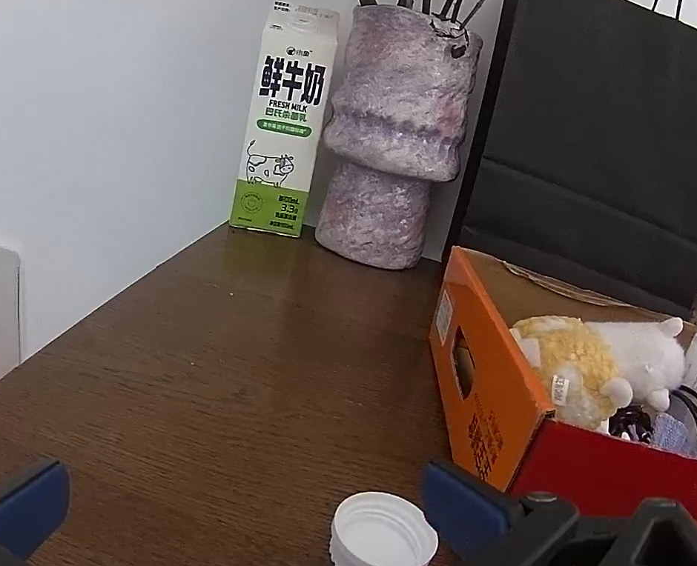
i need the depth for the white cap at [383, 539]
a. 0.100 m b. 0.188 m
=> b. 0.188 m
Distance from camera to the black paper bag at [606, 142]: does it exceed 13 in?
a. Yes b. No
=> a. Yes
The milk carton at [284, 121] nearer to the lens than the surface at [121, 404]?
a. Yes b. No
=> b. No
